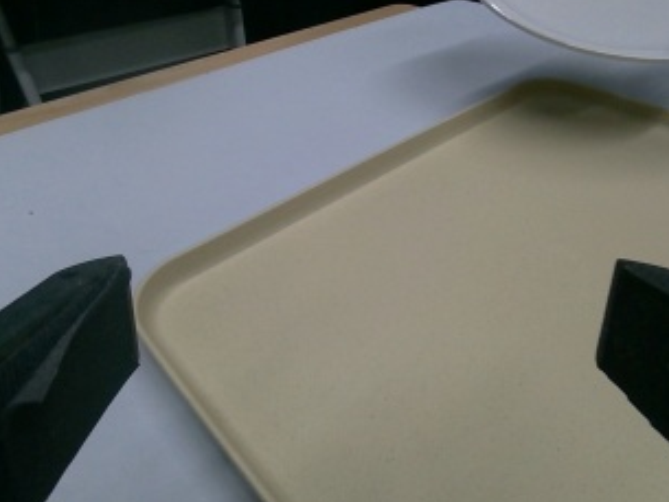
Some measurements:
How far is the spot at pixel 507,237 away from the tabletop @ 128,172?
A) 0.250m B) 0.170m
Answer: A) 0.250m
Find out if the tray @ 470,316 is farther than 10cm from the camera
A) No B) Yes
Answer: B) Yes
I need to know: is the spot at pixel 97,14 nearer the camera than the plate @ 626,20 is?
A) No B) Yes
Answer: A) No
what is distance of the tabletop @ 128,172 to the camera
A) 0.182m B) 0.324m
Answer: B) 0.324m
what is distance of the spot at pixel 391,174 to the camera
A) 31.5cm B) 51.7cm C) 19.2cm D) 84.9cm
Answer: A) 31.5cm
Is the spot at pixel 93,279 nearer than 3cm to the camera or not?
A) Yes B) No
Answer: B) No
